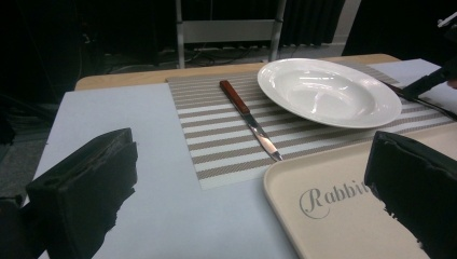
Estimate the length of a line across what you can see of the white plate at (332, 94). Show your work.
True size: about 20.6 cm
Edge pixels: (258, 74), (400, 113)
Size in pixels = sqrt((400 - 258)^2 + (113 - 74)^2) = 147 px
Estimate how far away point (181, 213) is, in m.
0.216
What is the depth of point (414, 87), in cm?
40.1
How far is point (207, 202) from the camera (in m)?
0.226
